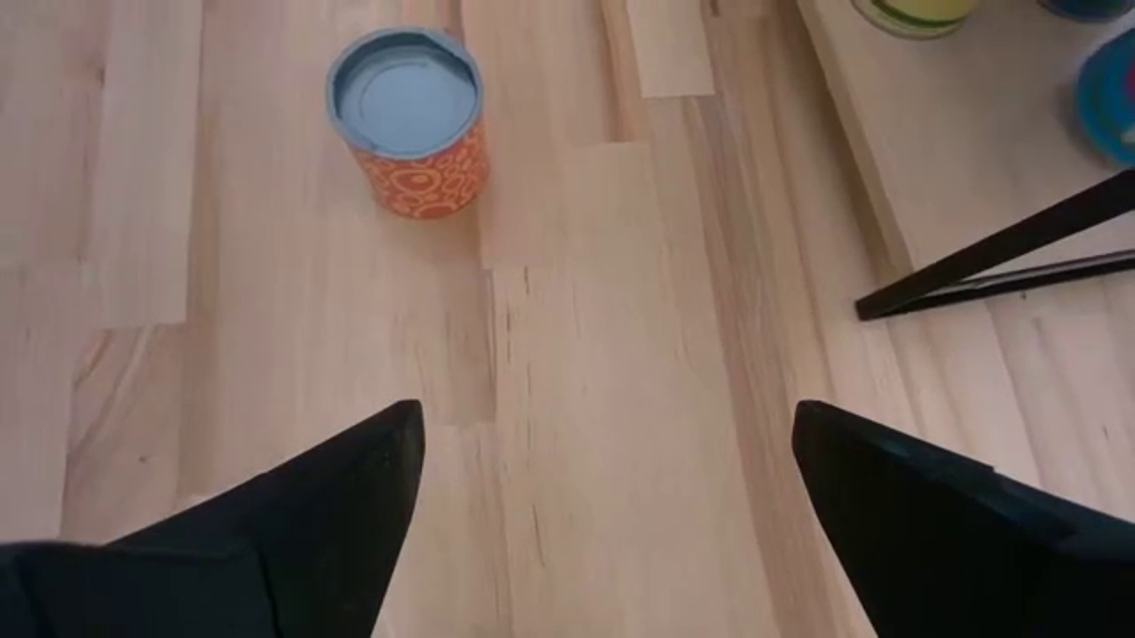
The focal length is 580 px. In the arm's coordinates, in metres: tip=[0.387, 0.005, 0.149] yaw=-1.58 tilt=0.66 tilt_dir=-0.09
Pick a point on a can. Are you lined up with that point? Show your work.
Can: pixel (403, 78)
Going straight down, the gripper lands at: (565, 465)
Error right in the picture ~ -0.074 m
Error up in the picture ~ 0.159 m
Picture right, in the arm's axes = (cos(yaw), sin(yaw)) = (cos(-1.58), sin(-1.58)) = (-0.009, -1.000)
Picture up, in the arm's axes = (-sin(yaw), cos(yaw)) = (1.000, -0.009)
Move = error right * picture right + error up * picture up = -0.074 * (-0.009, -1.000) + 0.159 * (1.000, -0.009) = (0.160, 0.073) m
Target = tip + move = (0.387, 0.005) + (0.160, 0.073) = (0.547, 0.078) m
Length of the move = sqrt(0.160**2 + 0.073**2) = 0.176 m
Lined up (within 0.02 m)? 0.176 >= 0.02, so no
